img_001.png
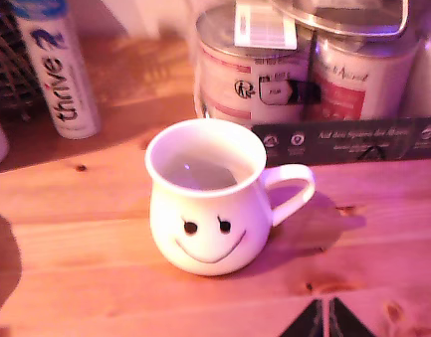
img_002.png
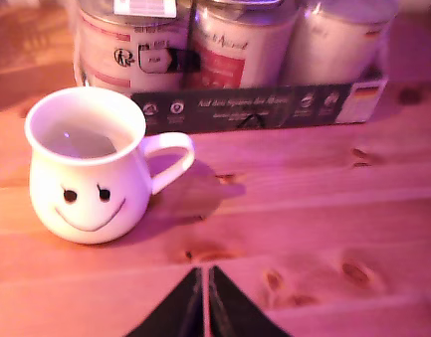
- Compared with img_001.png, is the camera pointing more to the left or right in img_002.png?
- right
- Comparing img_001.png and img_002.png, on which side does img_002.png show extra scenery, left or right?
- right
